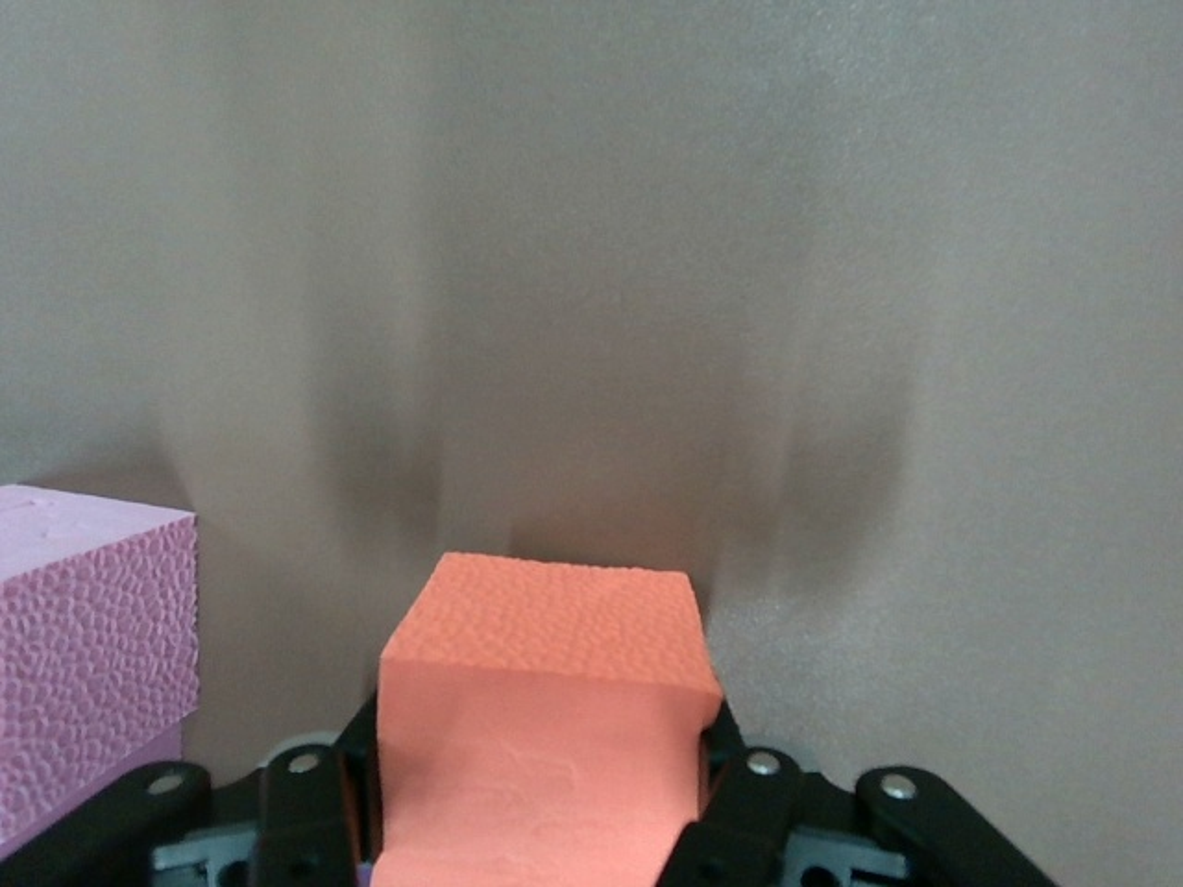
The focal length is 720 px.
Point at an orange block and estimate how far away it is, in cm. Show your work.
Position in the image: (548, 692)
Edges: (380, 718), (701, 730)
Apparent span = √((701 − 380)² + (730 − 718)²) = 321 px
Actual span ≈ 5.4 cm
Depth = focal length × actual span / apparent span = 720 × 5.4 / 321 = 12.1 cm
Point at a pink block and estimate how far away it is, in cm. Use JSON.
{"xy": [97, 571], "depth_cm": 17.0}
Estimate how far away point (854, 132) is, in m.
0.153
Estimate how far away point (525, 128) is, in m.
0.165
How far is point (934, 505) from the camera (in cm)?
16.2
